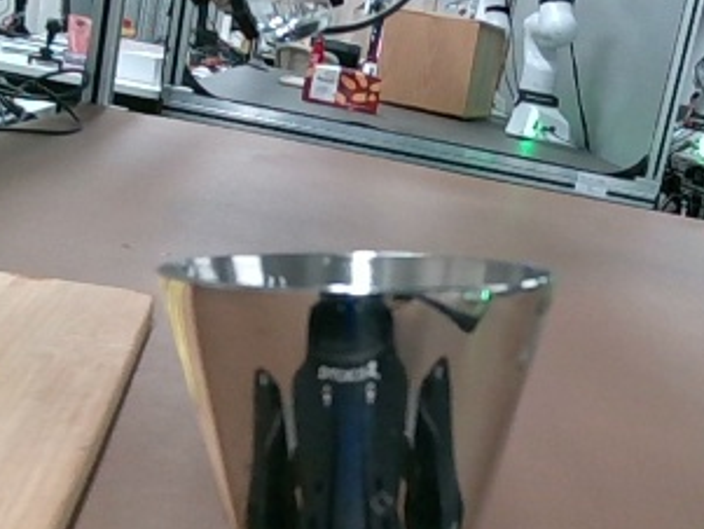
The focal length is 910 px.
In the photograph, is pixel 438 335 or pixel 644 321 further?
pixel 644 321

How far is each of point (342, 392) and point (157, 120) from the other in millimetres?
1407

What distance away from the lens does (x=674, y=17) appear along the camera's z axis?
7.248 ft

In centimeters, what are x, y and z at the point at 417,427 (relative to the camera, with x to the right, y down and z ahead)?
(0.8, 1.9, 10.5)

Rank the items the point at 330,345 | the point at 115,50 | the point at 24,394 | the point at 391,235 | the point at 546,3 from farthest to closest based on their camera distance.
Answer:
the point at 546,3
the point at 115,50
the point at 391,235
the point at 24,394
the point at 330,345

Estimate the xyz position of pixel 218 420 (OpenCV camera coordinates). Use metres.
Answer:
(-0.016, 0.019, 0.112)

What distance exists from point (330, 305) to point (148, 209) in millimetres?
731

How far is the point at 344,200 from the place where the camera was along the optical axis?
1.06 metres

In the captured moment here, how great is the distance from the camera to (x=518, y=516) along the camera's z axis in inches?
14.64

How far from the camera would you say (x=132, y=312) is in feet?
1.59

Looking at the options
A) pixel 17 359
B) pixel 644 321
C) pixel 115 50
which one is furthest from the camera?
pixel 115 50

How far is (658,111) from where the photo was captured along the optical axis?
7.285 feet

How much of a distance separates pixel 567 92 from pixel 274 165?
1.73 metres

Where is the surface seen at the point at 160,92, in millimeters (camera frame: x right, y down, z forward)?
(-411, -373, 1999)

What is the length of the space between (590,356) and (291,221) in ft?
1.19

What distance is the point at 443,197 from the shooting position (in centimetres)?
123.3

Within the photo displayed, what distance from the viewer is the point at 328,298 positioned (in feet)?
0.33

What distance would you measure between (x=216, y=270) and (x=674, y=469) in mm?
372

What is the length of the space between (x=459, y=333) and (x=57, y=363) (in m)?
0.33

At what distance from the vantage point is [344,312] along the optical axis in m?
0.10

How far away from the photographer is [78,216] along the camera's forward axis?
74.2cm

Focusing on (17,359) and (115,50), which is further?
(115,50)
